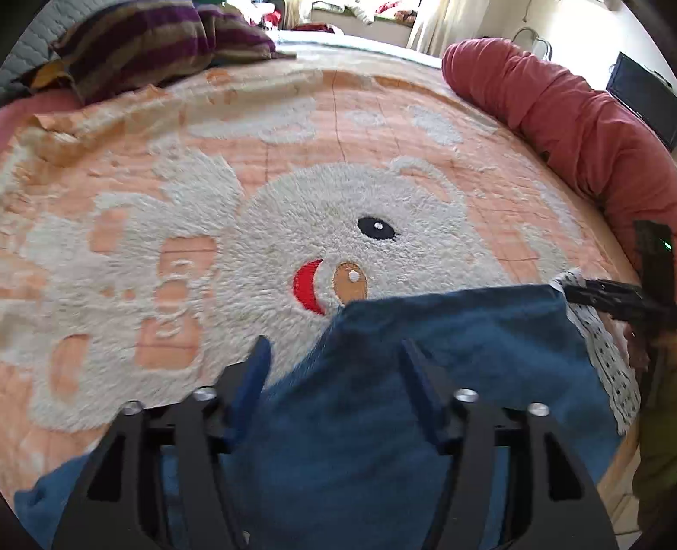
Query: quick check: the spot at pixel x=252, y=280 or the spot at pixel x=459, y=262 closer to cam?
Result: The spot at pixel x=252, y=280.
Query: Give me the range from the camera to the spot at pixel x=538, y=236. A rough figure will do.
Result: Approximately 11 inches.
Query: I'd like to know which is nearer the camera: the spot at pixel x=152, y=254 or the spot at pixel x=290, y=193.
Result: The spot at pixel x=152, y=254.
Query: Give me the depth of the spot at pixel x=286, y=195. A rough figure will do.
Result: Approximately 9 inches.
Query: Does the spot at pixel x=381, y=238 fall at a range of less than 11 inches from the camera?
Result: Yes.
